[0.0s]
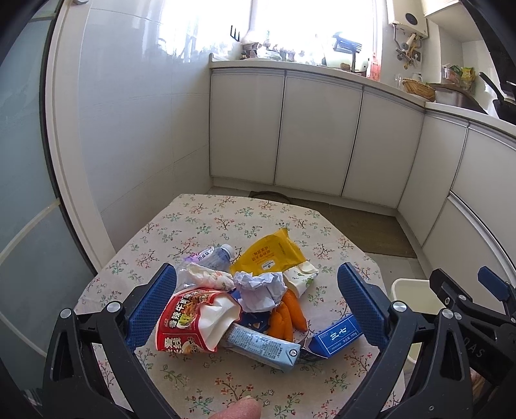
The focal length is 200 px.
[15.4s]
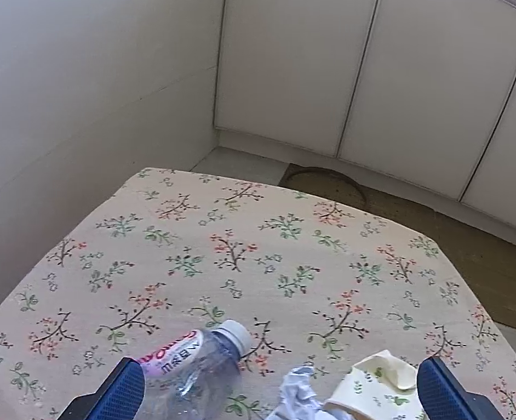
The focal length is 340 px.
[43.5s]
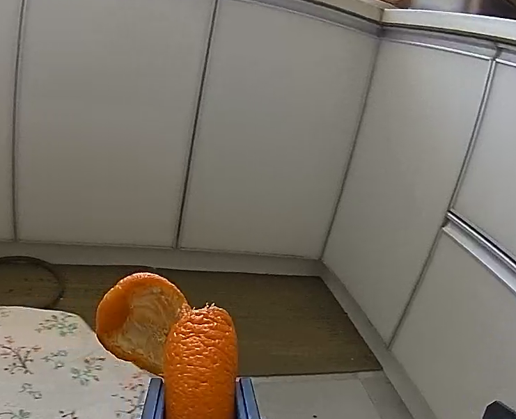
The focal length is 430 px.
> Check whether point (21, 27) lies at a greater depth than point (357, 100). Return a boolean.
false
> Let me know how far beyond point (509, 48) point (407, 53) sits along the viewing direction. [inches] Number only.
10.9
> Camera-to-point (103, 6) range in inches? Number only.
31.0
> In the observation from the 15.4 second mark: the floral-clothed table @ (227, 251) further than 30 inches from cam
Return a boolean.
false
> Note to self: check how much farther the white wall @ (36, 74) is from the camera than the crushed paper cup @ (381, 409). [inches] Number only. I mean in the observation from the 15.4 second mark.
7.2
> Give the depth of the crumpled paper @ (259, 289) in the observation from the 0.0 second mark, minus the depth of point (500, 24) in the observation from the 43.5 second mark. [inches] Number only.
-13.1
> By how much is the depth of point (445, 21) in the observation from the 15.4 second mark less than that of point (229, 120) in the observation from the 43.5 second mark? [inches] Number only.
12.3
